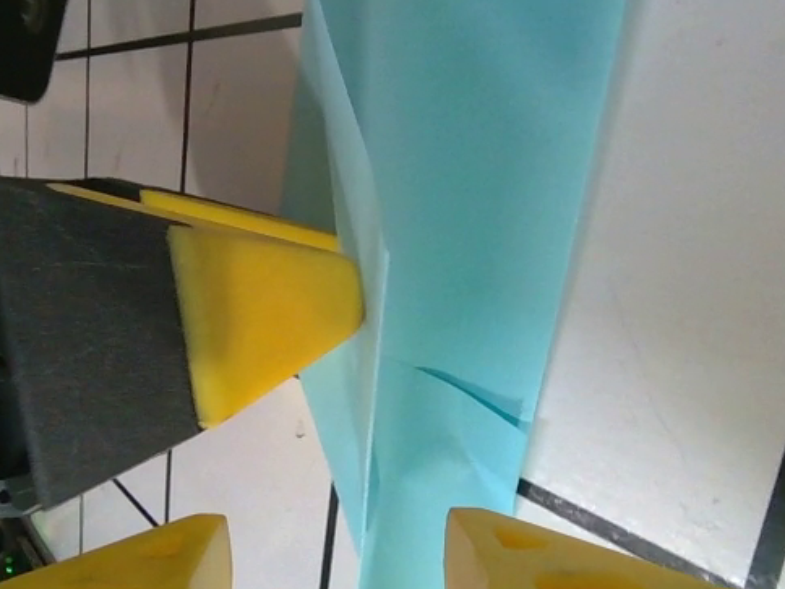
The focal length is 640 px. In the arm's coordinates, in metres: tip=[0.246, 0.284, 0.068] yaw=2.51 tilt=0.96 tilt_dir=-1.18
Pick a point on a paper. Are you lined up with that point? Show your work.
Paper: at (459, 34)
Going straight down, the gripper lands at: (551, 470)
Error right in the picture ≈ -0.018 m
Error up in the picture ≈ 0.093 m
Picture right, in the arm's axes = (cos(yaw), sin(yaw)) = (cos(2.51), sin(2.51)) = (-0.807, 0.590)
Picture up, in the arm's axes = (-sin(yaw), cos(yaw)) = (-0.590, -0.807)
Move = error right × picture right + error up × picture up = -0.018 × (-0.807, 0.590) + 0.093 × (-0.590, -0.807) = (-0.040, -0.086) m
Target = tip + move = (0.246, 0.284) + (-0.040, -0.086) = (0.206, 0.198) m
Length of the move = √((-0.040)² + (-0.086)²) = 0.095 m
Lined up (within 0.02 m)? 0.095 ≥ 0.02, so no
